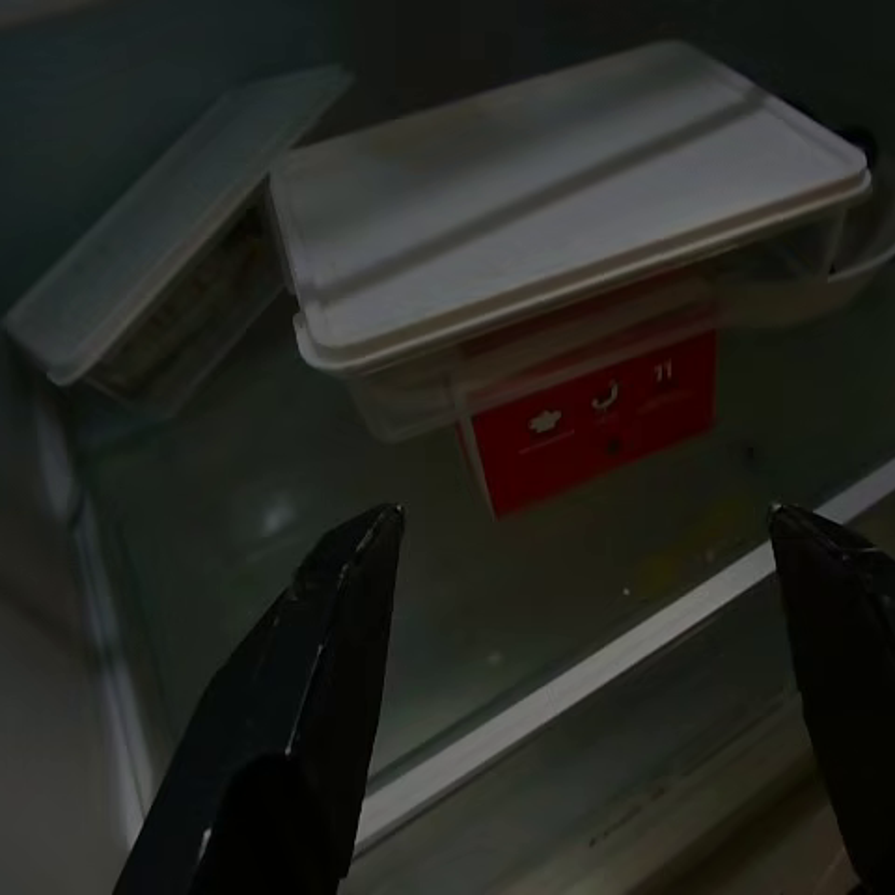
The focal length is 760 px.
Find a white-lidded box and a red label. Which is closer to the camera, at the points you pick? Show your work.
White-lidded box: at (446, 224), depth ≈ 27.0 cm
Red label: at (601, 420), depth ≈ 31.3 cm
Depths: 27.0 < 31.3
Closer: white-lidded box
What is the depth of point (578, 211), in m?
0.268
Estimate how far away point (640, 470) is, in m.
0.371
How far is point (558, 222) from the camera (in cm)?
26.5
